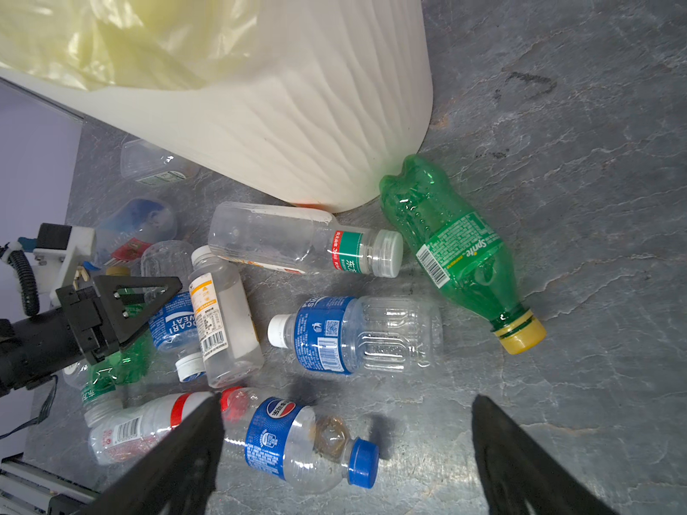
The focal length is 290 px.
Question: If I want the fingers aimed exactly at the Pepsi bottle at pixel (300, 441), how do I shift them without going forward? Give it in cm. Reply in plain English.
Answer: Go 3.8 cm left and 16.4 cm down.

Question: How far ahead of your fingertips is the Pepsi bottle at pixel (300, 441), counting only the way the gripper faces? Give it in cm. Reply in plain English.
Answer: That'd be 9.1 cm.

